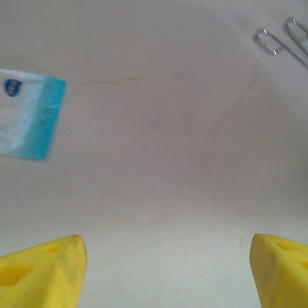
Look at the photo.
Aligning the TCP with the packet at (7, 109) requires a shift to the left.
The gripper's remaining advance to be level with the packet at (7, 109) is 16.3 centimeters.
